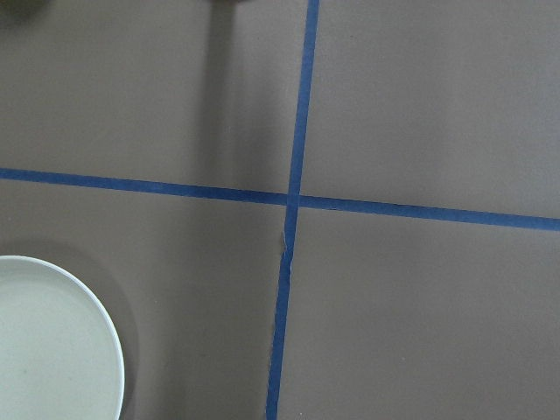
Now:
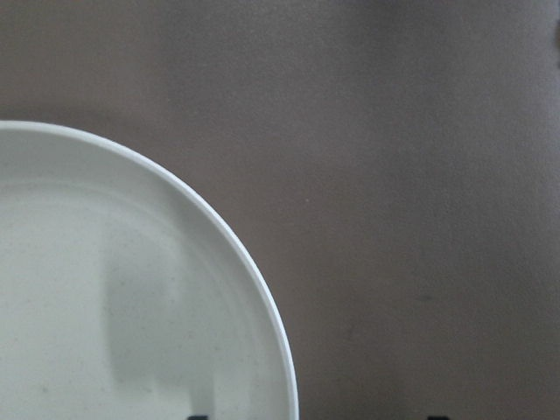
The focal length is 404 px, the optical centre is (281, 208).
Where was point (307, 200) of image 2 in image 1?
[156, 300]
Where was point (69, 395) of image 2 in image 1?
[36, 375]
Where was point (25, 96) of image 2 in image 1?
[39, 234]
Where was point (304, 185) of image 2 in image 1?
[156, 293]
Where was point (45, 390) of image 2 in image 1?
[26, 371]
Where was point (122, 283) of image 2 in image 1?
[68, 327]
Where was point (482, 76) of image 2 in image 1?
[243, 253]
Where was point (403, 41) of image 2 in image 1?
[210, 232]
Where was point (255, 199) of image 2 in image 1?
[133, 296]
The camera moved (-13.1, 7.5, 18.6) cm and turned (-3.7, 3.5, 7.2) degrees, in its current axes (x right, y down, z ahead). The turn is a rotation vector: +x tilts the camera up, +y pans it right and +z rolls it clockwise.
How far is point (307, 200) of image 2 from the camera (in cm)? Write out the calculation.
Same point in image 1: (156, 300)
Lens distortion: small
Corrected for the turn = (156, 300) rotated by (3.7, -3.5, -7.2) degrees = (141, 291)
Disparity in x = 141 - 307 = -166 px
Pixels from centre = 141 - 281 = -140 px
Depth = (focal length · move right - pixels from centre · move ahead) / disparity = (404 · (-13.1) - (-140) · 18.6) / (-166) = (-5292.4 - (-2604)) / (-166) = -2688.4 / (-166) = 16.2 cm
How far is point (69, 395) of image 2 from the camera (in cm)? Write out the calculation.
Same point in image 1: (36, 375)
Lens distortion: small
Corrected for the turn = (36, 375) rotated by (3.7, -3.5, -7.2) degrees = (30, 382)
Disparity in x = 30 - 69 = -39 px
Pixels from centre = 30 - 281 = -251 px
Depth = (focal length · move right - pixels from centre · move ahead) / disparity = (404 · (-13.1) - (-251) · 18.6) / (-39) = (-5292.4 - (-4668.6)) / (-39) = -623.8 / (-39) = 16.0 cm
